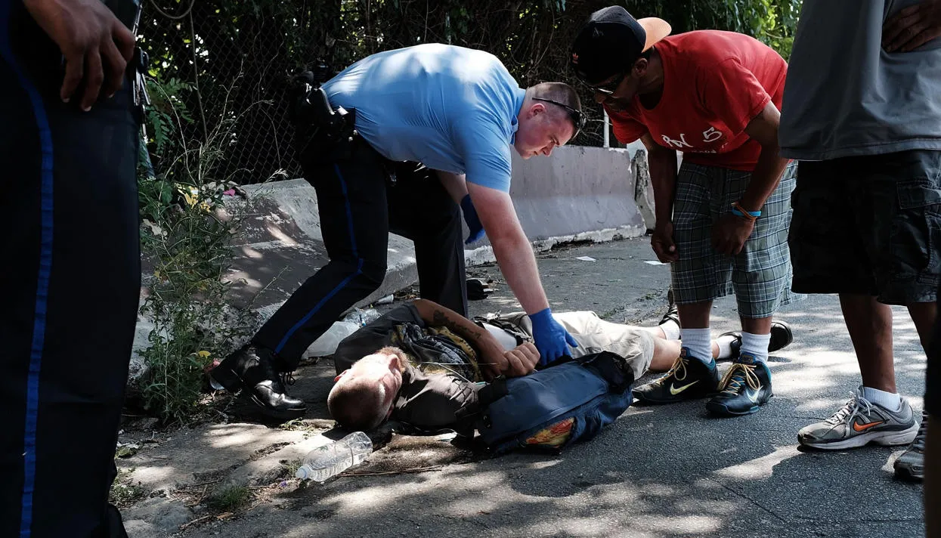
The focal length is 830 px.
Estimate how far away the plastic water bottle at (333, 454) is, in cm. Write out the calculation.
Edges: (295, 476), (371, 440)
Actual span ≈ 26.8 cm
Span in the image = √((371 − 295)² + (476 − 440)²) = 84 px
Depth = focal length × actual span / span in the image = 830 × 26.8 / 84 = 264.8 cm
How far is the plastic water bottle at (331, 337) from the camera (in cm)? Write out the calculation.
Edges: (307, 358), (346, 320)
Actual span ≈ 26.6 cm
Span in the image = √((346 − 307)² + (358 − 320)²) = 54 px
Depth = focal length × actual span / span in the image = 830 × 26.6 / 54 = 408.9 cm
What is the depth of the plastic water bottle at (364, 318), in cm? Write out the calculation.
Edges: (342, 320), (381, 314)
Actual span ≈ 20.6 cm
Span in the image = √((381 − 342)² + (320 − 314)²) = 39 px
Depth = focal length × actual span / span in the image = 830 × 20.6 / 39 = 438.4 cm
